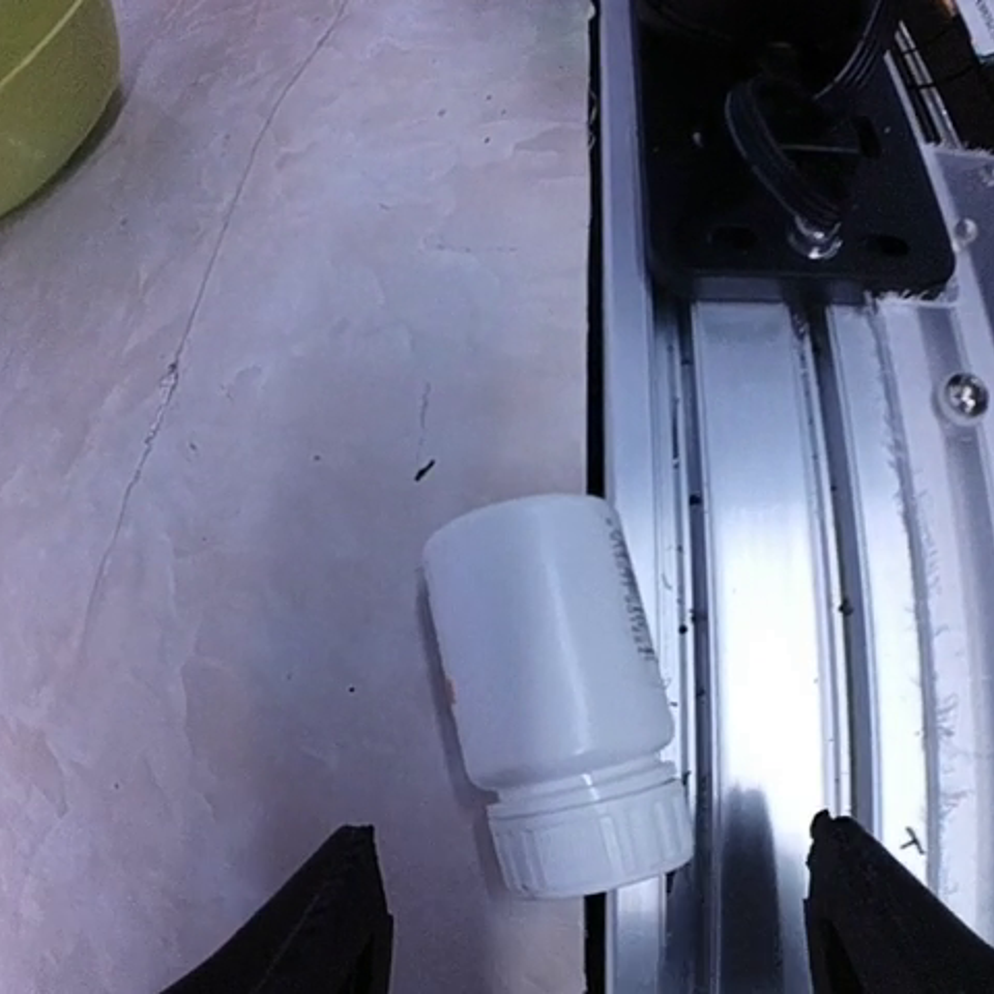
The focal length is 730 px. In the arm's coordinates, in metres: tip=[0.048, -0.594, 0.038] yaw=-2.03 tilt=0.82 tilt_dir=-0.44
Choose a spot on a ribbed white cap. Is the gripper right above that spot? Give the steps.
Ribbed white cap: pixel (595, 848)
Going straight down, the gripper lands at: (595, 859)
Gap right in the image ≈ 0.000 m
Gap up in the image ≈ 0.002 m
Image right, in the arm's axes = (cos(yaw), sin(yaw)) = (cos(-2.03), sin(-2.03)) = (-0.443, -0.896)
Image up, in the arm's axes = (-sin(yaw), cos(yaw)) = (0.896, -0.443)
Move = gap right × image right + gap up × image up = 0.000 × (-0.443, -0.896) + 0.002 × (0.896, -0.443) = (0.002, -0.001) m
Goal = tip + move = (0.048, -0.594) + (0.002, -0.001) = (0.050, -0.595) m
Length of the move = √(0.002² + (-0.001)²) = 0.002 m
Lined up (within 0.02 m)? 0.002 < 0.02, so yes
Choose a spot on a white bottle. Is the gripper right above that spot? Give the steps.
White bottle: pixel (558, 698)
Going straight down, the gripper lands at: (595, 859)
Gap right in the image ≈ -0.005 m
Gap up in the image ≈ 0.023 m
Image right, in the arm's axes = (cos(yaw), sin(yaw)) = (cos(-2.03), sin(-2.03)) = (-0.443, -0.896)
Image up, in the arm's axes = (-sin(yaw), cos(yaw)) = (0.896, -0.443)
Move = gap right × image right + gap up × image up = -0.005 × (-0.443, -0.896) + 0.023 × (0.896, -0.443) = (0.023, -0.006) m
Goal = tip + move = (0.048, -0.594) + (0.023, -0.006) = (0.071, -0.600) m
Length of the move = √(0.023² + (-0.006)²) = 0.024 m
Lined up (within 0.02 m)? 0.024 ≥ 0.02, so no
